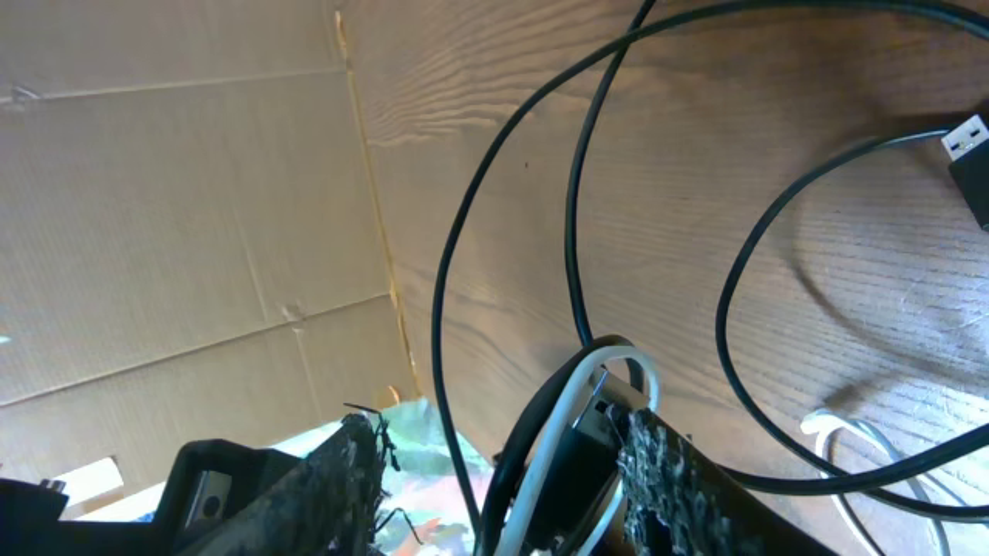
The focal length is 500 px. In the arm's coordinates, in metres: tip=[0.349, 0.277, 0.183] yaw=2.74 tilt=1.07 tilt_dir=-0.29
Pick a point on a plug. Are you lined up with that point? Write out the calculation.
Plug: at (974, 179)
Spot straight below the gripper: (970, 245)
Gap right in the image ≈ -0.007 m
Gap up in the image ≈ 0.022 m
Image right, in the arm's axes = (cos(yaw), sin(yaw)) = (cos(2.74), sin(2.74)) = (-0.920, 0.391)
Image up, in the arm's axes = (-sin(yaw), cos(yaw)) = (-0.391, -0.920)
Move = gap right × image right + gap up × image up = -0.007 × (-0.920, 0.391) + 0.022 × (-0.391, -0.920) = (-0.002, -0.023) m
Goal = tip + move = (0.349, 0.277) + (-0.002, -0.023) = (0.347, 0.254) m
Distance to move = √((-0.002)² + (-0.023)²) = 0.023 m
Lined up (within 0.02 m)? 0.023 ≥ 0.02, so no
